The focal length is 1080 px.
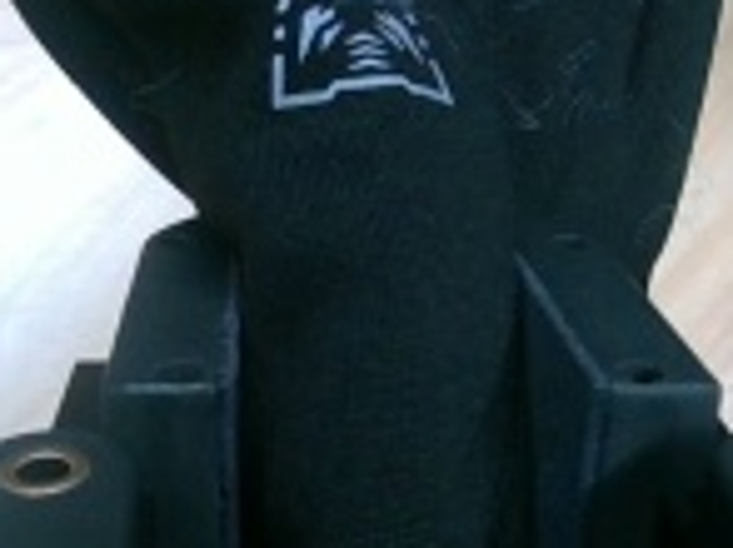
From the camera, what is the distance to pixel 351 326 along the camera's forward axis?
0.092 meters

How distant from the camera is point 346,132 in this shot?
97 millimetres

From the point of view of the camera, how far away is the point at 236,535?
0.279 ft

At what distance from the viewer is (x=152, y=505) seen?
0.081 m

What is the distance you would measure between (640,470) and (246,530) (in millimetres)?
32

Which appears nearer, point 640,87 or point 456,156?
point 456,156

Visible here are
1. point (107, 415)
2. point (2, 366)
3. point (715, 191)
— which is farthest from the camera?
point (715, 191)

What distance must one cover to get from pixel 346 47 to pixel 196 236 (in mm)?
24

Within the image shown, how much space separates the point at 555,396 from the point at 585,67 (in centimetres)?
4.9

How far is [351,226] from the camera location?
0.095 metres

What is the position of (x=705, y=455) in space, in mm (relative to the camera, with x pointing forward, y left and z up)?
(85, -26, -14)

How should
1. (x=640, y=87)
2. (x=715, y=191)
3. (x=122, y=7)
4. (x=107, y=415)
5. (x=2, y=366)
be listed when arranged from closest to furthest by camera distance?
(x=107, y=415)
(x=122, y=7)
(x=640, y=87)
(x=2, y=366)
(x=715, y=191)

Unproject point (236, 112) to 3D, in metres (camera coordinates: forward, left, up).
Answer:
(0.100, 0.012, 0.015)

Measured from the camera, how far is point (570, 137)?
124 millimetres

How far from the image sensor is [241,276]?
0.323ft

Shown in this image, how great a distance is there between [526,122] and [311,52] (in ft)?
0.099

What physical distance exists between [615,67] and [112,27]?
0.058m

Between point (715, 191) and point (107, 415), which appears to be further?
point (715, 191)

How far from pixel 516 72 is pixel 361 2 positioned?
0.024 m

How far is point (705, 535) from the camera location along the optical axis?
0.078 meters

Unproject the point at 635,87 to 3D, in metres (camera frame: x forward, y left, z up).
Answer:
(0.137, -0.033, 0.023)

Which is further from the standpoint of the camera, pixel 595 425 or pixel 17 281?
pixel 17 281

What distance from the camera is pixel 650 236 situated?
0.451ft
